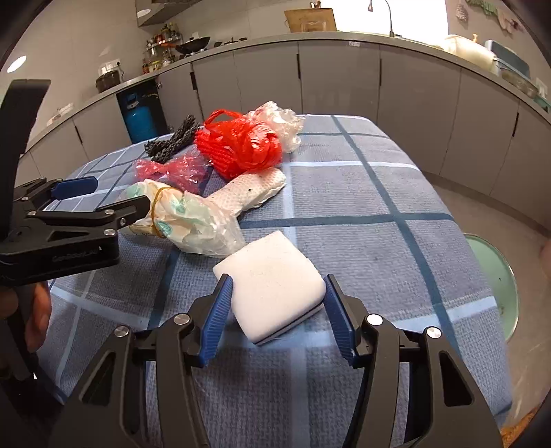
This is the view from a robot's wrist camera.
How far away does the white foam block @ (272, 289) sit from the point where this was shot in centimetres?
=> I'd estimate 11 centimetres.
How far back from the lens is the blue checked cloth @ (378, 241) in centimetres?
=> Somewhere near 16 centimetres.
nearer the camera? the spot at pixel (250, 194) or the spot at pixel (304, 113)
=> The spot at pixel (250, 194) is in front.
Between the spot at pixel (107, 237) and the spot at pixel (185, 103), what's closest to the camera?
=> The spot at pixel (107, 237), by the look of it.
